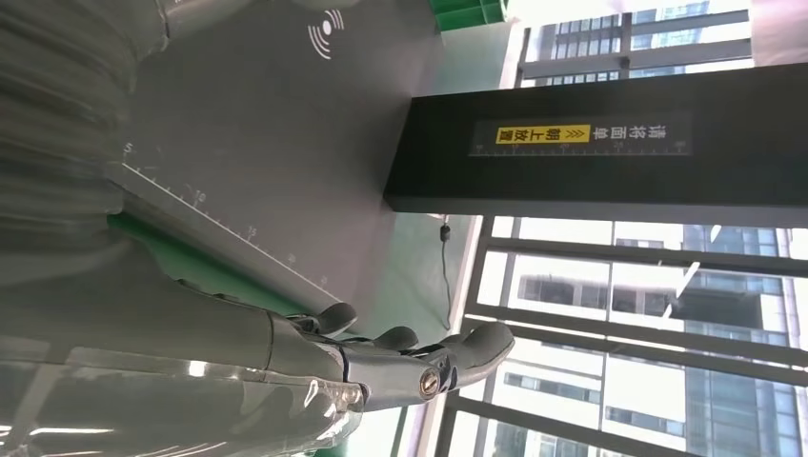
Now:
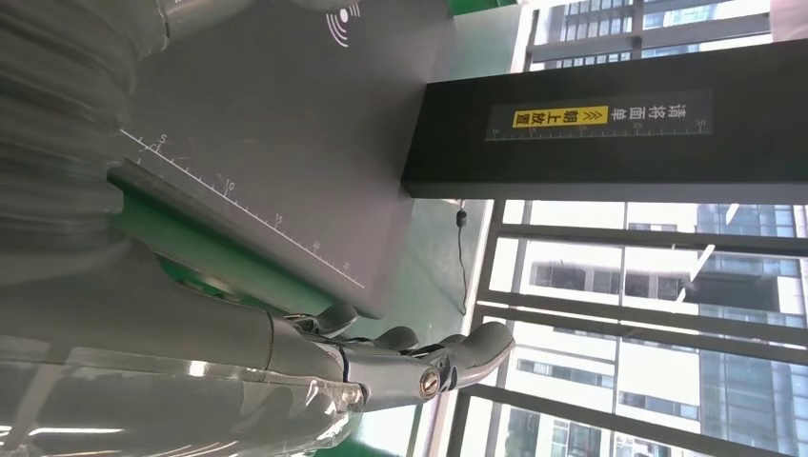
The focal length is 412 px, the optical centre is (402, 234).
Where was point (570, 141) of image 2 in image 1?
[552, 158]
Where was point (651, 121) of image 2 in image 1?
[631, 141]
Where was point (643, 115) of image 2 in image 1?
[624, 135]
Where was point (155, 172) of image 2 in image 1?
[119, 182]
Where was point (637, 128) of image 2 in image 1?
[618, 147]
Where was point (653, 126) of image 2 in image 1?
[633, 145]
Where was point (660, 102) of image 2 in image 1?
[641, 122]
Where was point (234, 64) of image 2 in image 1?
[209, 73]
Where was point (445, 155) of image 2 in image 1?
[428, 169]
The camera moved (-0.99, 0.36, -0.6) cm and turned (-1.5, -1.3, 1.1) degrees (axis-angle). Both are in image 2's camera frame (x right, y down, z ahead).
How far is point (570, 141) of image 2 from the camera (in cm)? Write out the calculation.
Match in image 1: (552, 158)
Lens distortion: small
Corrected for the turn = (552, 158) rotated by (1.5, 1.3, -1.1) degrees = (562, 143)
Disparity in x = 562 - 570 = -8 px, too small to triangulate
Depth by eye: about 39.9 cm
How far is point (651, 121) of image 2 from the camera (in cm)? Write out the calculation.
Match in image 1: (631, 141)
Lens distortion: small
Corrected for the turn = (631, 141) rotated by (1.5, 1.3, -1.1) degrees = (643, 124)
Disparity in x = 643 - 651 = -8 px, too small to triangulate
Depth by eye: about 37.4 cm
